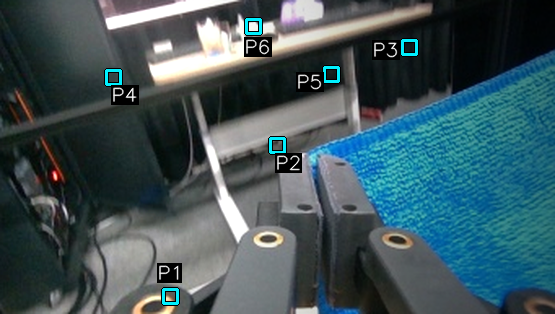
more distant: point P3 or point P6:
point P3
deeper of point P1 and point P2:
point P2
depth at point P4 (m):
1.26
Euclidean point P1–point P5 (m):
2.15
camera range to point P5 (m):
2.11
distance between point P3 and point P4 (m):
1.84
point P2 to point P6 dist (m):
0.88
